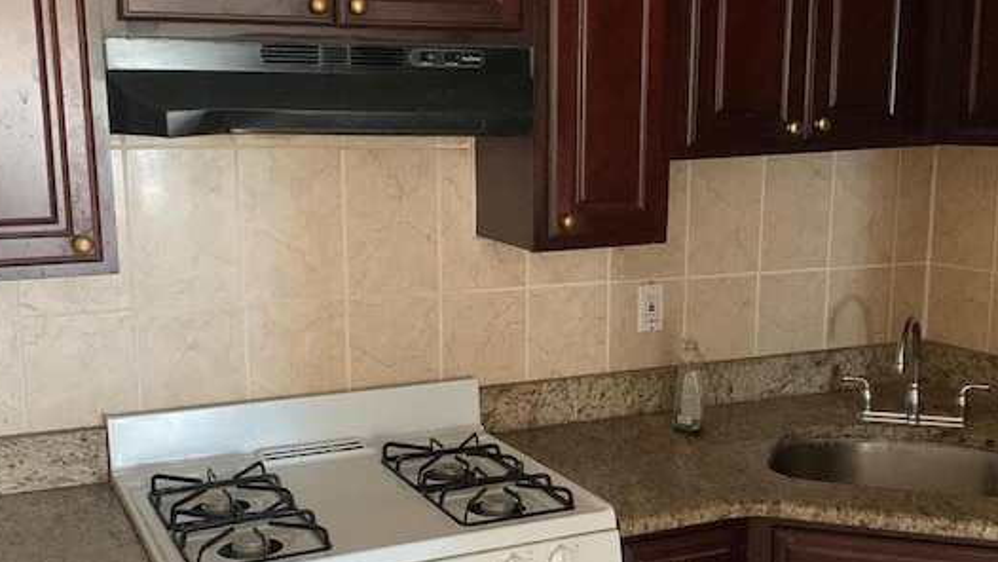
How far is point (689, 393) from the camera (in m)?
2.730
